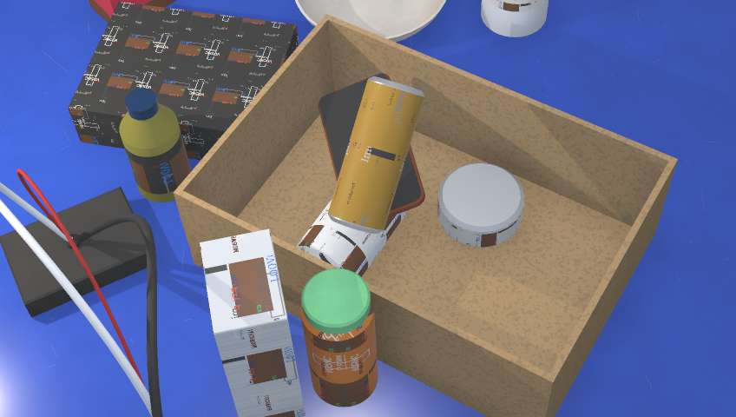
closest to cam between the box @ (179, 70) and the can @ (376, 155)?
the can

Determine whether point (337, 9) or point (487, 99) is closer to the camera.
point (487, 99)

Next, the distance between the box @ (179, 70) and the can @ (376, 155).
about 12.2 inches

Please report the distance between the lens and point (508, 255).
about 43.8 inches

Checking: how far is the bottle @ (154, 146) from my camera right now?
about 43.2 inches

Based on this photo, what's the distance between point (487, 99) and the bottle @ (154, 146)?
about 12.9 inches

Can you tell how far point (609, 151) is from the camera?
about 41.8 inches

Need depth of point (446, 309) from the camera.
about 42.5 inches

